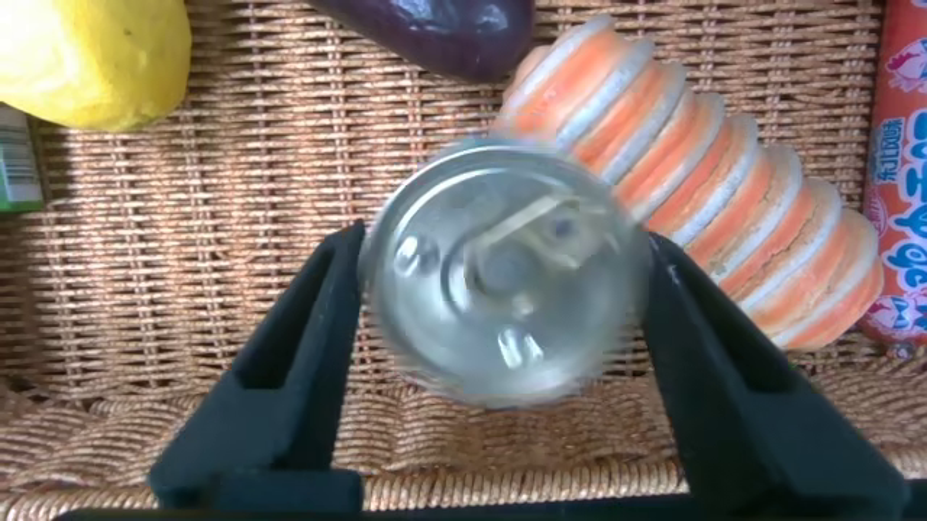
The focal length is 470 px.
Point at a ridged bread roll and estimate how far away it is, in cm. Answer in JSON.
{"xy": [695, 188], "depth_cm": 14.5}
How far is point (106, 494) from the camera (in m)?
0.138
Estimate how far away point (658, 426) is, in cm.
16.4
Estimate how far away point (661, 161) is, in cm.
14.3
